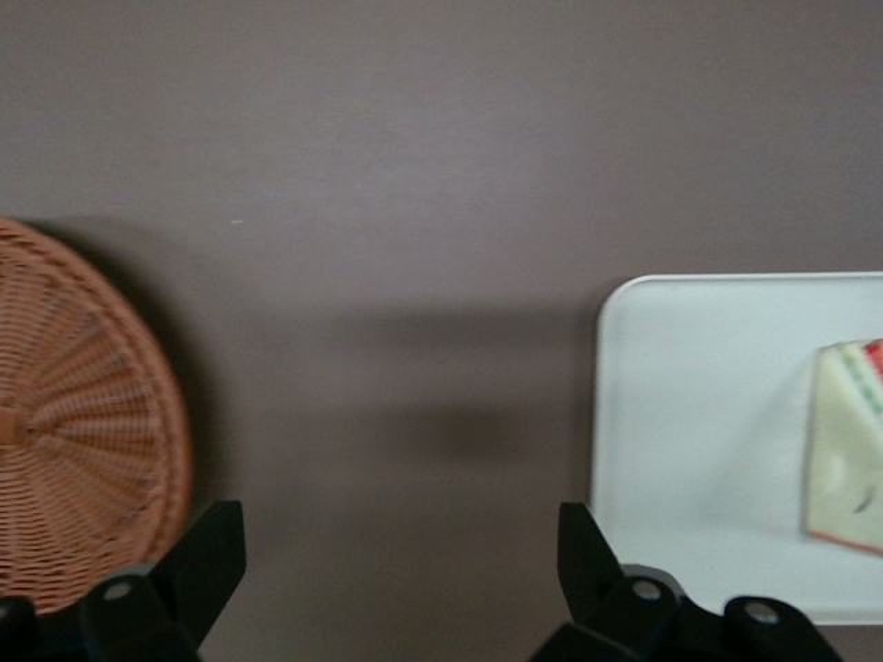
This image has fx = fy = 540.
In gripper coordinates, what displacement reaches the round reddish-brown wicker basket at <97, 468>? left 234 mm, down 75 mm, forward 206 mm
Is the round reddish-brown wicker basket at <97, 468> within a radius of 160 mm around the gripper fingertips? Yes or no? no
